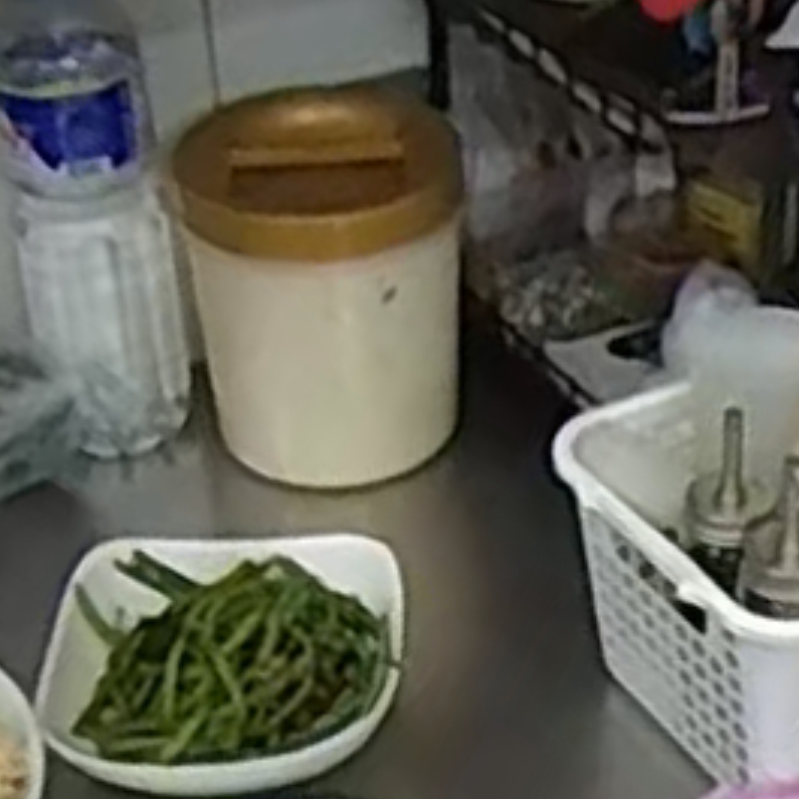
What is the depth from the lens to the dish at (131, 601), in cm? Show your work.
Edges: (42, 657), (403, 655)
True span across the line of sight ≈ 15.6 cm
Apparent span = √((403 - 42)² + (657 - 655)²) = 361 px
Focal length ≈ 1970 px
Depth = focal length × true span / apparent span = 1970 × 15.6 / 361 = 85.1 cm
